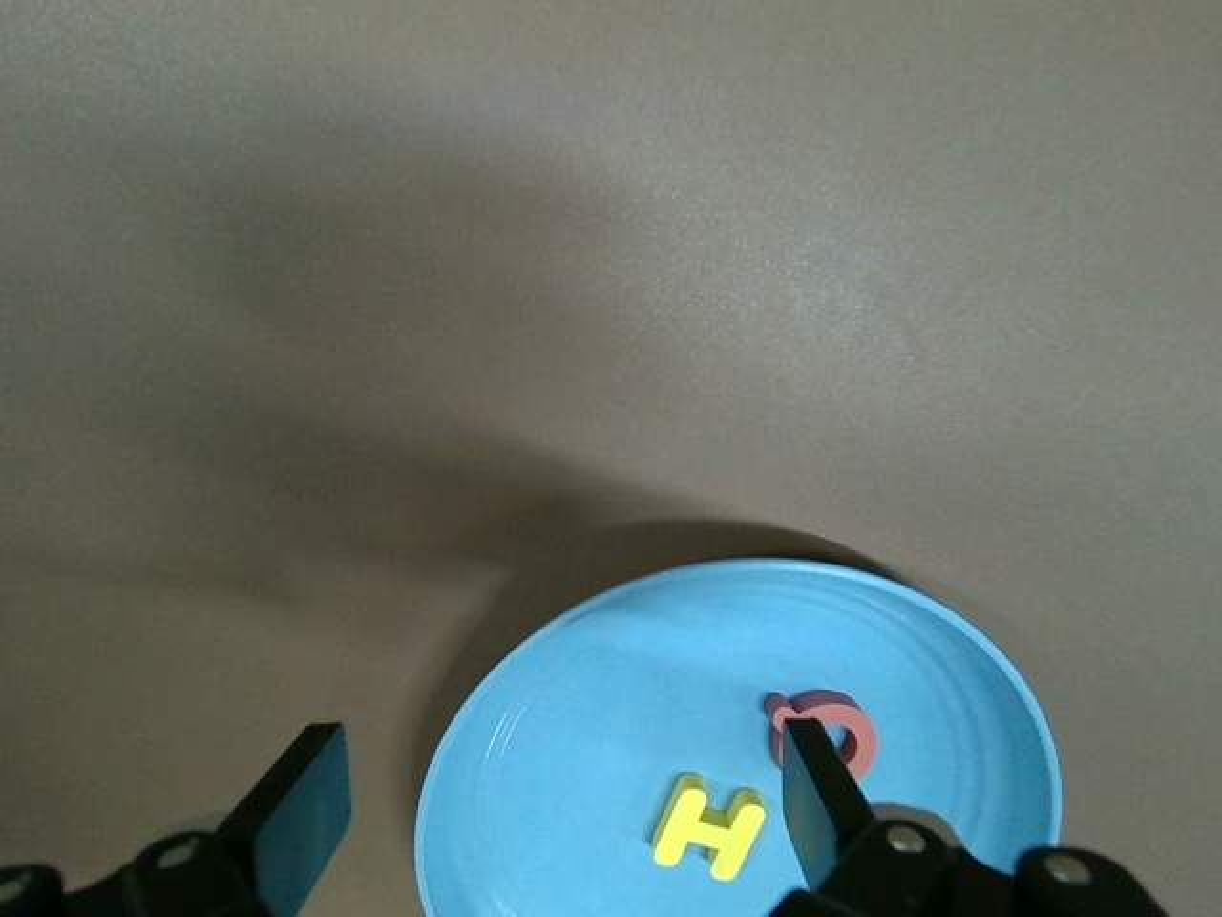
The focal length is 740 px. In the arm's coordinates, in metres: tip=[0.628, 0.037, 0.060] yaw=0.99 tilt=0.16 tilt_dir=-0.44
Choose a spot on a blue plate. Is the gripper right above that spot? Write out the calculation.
Blue plate: at (642, 688)
Where the gripper would land: (571, 625)
Gap right in the image ≈ 0.021 m
Gap up in the image ≈ -0.028 m
Image right, in the arm's axes = (cos(yaw), sin(yaw)) = (cos(0.99), sin(0.99)) = (0.549, 0.836)
Image up, in the arm's axes = (-sin(yaw), cos(yaw)) = (-0.836, 0.549)
Move = gap right · image right + gap up · image up = 0.021 · (0.549, 0.836) + (-0.028) · (-0.836, 0.549) = (0.035, 0.002) m
New position = tip + move = (0.628, 0.037) + (0.035, 0.002) = (0.663, 0.039) m
Length of the move = √(0.035² + 0.002²) = 0.035 m
Lined up (within 0.02 m)? 0.035 ≥ 0.02, so no
